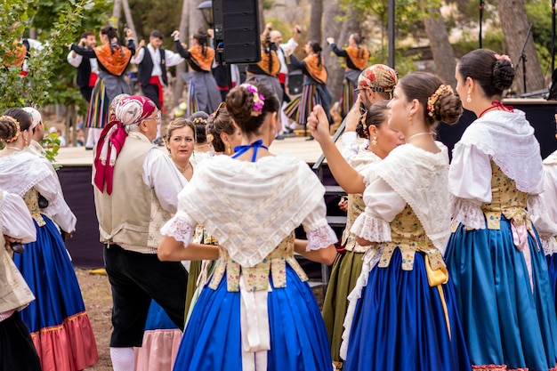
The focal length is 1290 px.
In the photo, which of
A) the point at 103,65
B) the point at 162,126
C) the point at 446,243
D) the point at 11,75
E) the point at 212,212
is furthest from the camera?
the point at 162,126

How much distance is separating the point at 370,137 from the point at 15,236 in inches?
66.0

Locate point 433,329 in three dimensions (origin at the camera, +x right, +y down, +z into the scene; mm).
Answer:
(600, 557, 4979)

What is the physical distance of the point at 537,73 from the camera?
2036cm

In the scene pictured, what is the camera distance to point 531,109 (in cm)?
978

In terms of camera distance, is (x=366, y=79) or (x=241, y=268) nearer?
(x=241, y=268)

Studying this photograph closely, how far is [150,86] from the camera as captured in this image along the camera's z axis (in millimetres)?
19103

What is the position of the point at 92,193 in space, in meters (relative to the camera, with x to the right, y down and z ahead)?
(-1.84, 0.08, 12.69)

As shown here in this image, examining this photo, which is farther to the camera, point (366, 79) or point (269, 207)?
point (366, 79)

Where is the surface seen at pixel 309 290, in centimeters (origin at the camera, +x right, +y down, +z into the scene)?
(11, 39, 475)

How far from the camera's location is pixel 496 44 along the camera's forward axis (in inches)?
1211

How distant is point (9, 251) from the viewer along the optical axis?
566 centimetres

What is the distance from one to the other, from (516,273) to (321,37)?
90.2 feet

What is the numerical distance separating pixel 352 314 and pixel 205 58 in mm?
14127

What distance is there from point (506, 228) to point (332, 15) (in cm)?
2215

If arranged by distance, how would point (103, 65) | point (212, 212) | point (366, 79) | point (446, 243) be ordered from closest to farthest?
point (212, 212), point (446, 243), point (366, 79), point (103, 65)

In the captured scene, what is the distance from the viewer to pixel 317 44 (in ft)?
65.0

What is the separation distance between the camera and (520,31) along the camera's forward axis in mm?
19903

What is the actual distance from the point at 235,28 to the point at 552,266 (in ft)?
18.6

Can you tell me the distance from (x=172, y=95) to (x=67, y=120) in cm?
1213

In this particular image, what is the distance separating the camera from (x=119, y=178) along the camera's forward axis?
641cm

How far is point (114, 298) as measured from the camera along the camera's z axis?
22.5 ft
